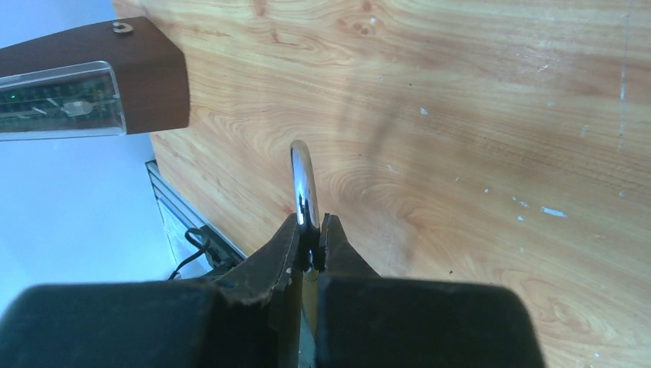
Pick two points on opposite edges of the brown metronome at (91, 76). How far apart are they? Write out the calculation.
True size ~ 11.0 cm
Endpoints: (88, 25), (96, 135)
Size in pixels = sqrt((96 - 88)**2 + (135 - 25)**2) = 110 px
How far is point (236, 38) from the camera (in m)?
0.251
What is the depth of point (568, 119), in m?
0.118
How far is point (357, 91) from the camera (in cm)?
18.5
